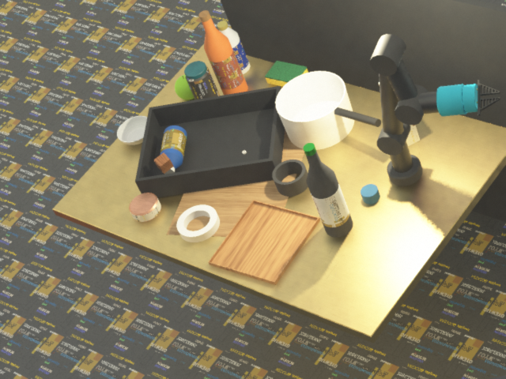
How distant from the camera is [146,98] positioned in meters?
5.497

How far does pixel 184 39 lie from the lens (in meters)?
5.672

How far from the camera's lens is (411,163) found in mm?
3926

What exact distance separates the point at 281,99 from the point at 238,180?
0.864ft

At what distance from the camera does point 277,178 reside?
406.8 centimetres

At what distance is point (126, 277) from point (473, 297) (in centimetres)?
116.8

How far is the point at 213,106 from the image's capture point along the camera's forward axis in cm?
432.3

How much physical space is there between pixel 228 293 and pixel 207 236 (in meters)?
0.716

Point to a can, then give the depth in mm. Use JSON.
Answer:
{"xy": [145, 207], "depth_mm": 4132}

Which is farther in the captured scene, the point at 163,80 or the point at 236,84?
the point at 163,80

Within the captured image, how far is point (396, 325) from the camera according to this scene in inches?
173.89

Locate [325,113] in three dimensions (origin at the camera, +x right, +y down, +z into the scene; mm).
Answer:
(205, -216, 4225)

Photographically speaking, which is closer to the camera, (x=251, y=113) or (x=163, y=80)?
(x=251, y=113)

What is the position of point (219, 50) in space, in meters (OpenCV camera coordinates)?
(-0.096, -0.396, 4.263)

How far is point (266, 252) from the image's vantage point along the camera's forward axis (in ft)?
12.864

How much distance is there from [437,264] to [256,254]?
823mm

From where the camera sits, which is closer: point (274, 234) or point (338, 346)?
point (274, 234)

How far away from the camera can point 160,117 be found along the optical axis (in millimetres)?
4372
